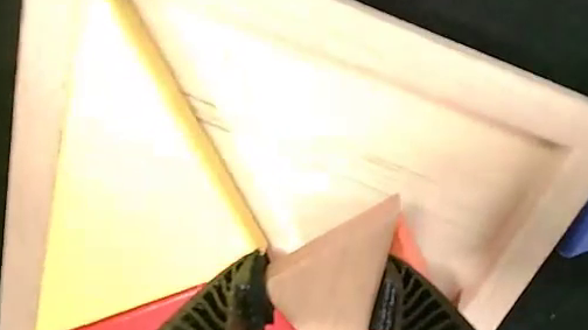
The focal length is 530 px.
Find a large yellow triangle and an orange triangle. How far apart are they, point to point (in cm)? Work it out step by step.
Large yellow triangle: pixel (151, 216), depth ≈ 12.5 cm
Orange triangle: pixel (324, 285), depth ≈ 11.7 cm
Difference in the image plane ≈ 4.4 cm
Depth difference = 12.5 − 11.7 = 0.8 cm
Distance = √(difference in the image plane² + depth difference²) = √(4.4² + 0.8²) = 4.5 cm
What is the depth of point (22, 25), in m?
0.104
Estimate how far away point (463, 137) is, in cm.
11.6
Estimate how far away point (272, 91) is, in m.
0.113
